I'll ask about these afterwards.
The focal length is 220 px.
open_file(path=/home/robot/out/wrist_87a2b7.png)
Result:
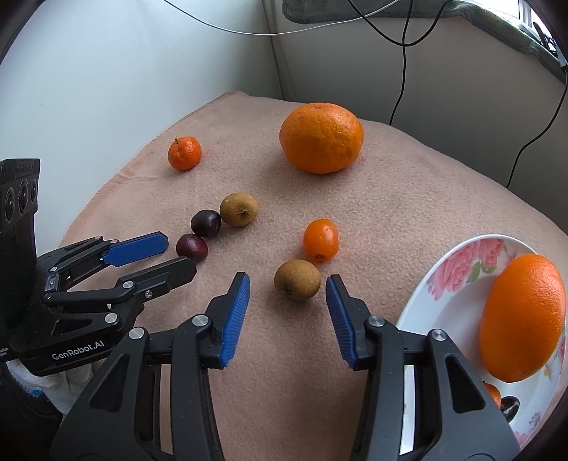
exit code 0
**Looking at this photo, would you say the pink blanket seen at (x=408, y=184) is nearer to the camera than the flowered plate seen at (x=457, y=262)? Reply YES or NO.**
NO.

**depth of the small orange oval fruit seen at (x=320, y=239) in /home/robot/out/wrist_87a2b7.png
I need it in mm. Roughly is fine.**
Roughly 132 mm.

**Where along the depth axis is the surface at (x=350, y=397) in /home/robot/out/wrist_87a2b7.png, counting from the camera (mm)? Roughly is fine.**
Roughly 91 mm.

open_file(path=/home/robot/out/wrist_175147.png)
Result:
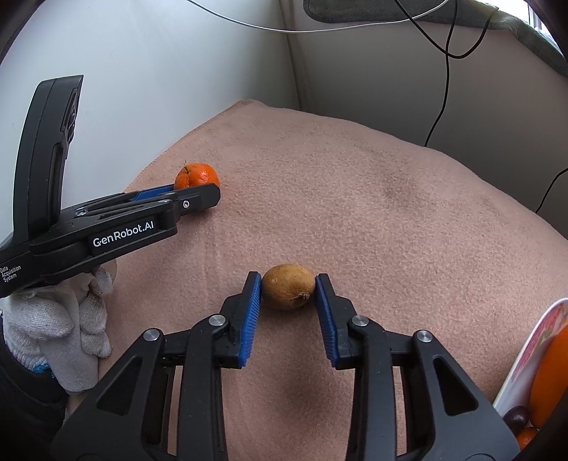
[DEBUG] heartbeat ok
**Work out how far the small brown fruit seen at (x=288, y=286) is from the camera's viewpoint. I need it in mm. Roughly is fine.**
Roughly 106 mm.

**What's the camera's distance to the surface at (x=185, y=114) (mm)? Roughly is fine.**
Roughly 234 mm.

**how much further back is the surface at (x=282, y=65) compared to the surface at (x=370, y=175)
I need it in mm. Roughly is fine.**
Roughly 151 mm.

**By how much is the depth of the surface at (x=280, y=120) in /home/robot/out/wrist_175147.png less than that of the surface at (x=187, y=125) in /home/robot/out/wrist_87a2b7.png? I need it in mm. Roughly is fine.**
51 mm.

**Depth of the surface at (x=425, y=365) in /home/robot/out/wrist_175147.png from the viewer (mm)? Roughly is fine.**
Roughly 47 mm.

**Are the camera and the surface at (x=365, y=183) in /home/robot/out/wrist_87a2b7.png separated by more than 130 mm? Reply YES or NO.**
YES.

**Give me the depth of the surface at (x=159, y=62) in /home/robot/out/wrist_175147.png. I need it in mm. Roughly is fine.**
Roughly 166 mm.

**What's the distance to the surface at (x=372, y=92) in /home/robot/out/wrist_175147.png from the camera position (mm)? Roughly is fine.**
Roughly 280 mm.

